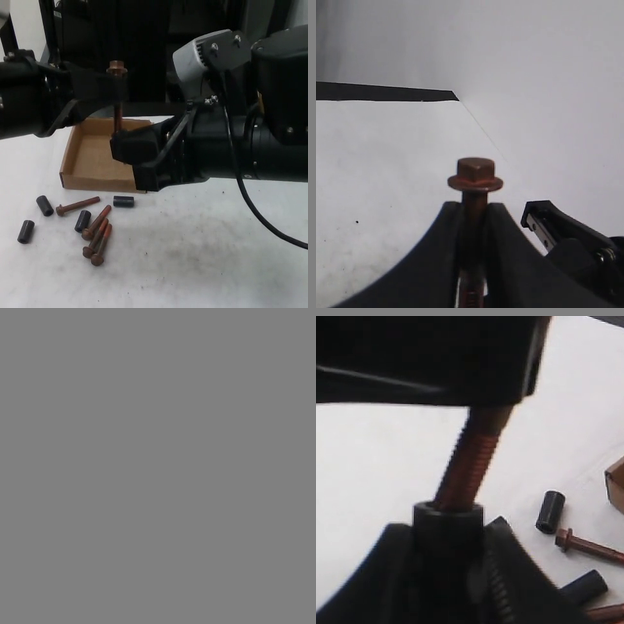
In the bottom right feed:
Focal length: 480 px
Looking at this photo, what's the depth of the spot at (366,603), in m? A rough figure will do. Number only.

0.08

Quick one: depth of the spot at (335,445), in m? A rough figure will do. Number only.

0.56

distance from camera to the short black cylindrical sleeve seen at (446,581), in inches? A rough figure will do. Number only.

4

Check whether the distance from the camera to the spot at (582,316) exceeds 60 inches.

No.

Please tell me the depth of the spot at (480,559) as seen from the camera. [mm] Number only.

112

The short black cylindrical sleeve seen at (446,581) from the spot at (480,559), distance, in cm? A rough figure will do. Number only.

1

